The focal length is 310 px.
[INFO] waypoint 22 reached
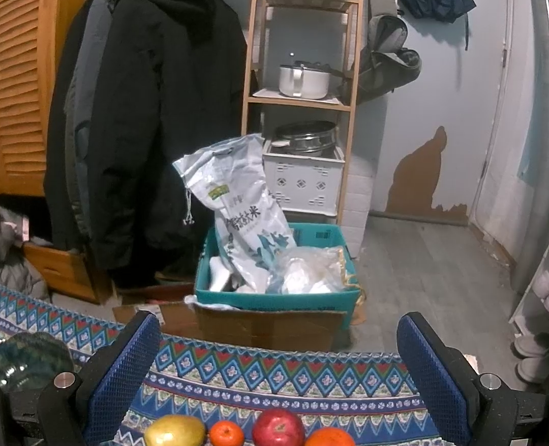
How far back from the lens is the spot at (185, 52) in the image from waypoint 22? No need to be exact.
26 inches
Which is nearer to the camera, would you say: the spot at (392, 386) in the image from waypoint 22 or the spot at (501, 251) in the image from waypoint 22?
The spot at (392, 386) in the image from waypoint 22
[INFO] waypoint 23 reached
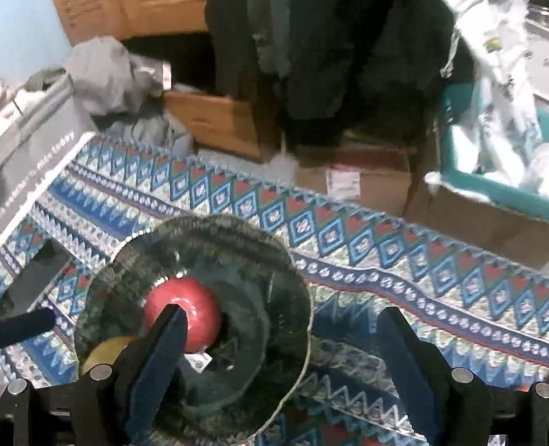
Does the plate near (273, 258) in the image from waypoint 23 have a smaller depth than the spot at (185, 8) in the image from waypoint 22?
Yep
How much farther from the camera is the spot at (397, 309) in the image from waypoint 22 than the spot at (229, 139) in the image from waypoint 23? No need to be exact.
8 inches
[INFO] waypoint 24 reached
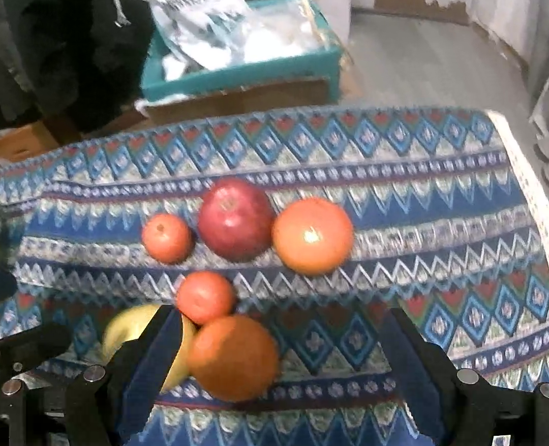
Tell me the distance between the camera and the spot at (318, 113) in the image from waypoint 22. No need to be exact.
41 inches
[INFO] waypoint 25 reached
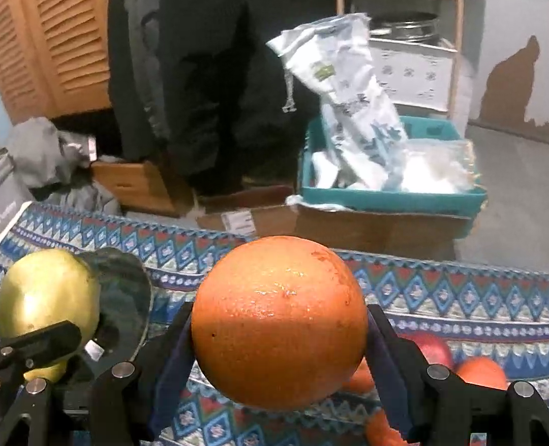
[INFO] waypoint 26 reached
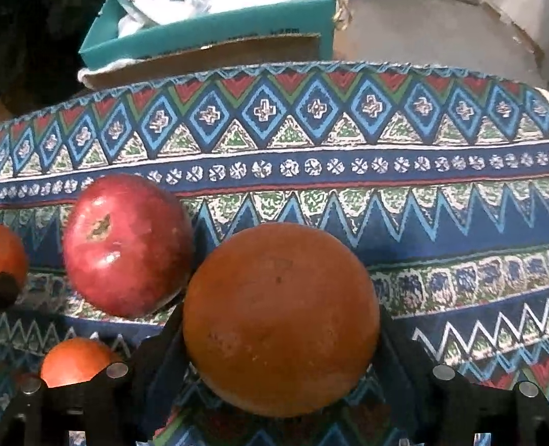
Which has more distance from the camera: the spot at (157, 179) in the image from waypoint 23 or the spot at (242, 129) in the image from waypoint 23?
The spot at (242, 129) in the image from waypoint 23
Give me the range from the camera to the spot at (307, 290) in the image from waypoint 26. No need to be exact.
3 inches
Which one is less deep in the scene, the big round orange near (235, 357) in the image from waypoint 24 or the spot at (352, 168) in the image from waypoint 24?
The big round orange near (235, 357) in the image from waypoint 24
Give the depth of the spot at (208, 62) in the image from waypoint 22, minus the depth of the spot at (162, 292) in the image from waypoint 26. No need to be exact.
25 inches
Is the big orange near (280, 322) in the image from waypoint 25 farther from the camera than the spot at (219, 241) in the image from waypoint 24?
Nope
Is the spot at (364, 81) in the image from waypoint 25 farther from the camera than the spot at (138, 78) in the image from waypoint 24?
Nope
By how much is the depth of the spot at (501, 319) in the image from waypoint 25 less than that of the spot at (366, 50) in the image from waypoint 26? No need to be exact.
21 inches
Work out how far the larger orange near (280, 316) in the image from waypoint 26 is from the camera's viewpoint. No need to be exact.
3 inches
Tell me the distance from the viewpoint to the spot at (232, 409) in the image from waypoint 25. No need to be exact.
11 inches
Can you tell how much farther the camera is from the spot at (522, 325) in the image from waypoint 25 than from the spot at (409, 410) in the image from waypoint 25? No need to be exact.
9 inches
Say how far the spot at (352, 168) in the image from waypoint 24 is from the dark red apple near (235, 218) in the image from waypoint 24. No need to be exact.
6 inches
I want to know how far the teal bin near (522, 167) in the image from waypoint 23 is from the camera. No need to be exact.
16 inches
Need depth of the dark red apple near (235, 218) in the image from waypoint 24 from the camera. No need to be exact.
10 inches
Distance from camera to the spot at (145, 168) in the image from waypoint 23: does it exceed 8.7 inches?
Yep
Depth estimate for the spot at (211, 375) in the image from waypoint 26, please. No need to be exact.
3 inches
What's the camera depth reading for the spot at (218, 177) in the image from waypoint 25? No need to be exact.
36 inches
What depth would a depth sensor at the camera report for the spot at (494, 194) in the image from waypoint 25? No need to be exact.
39 inches
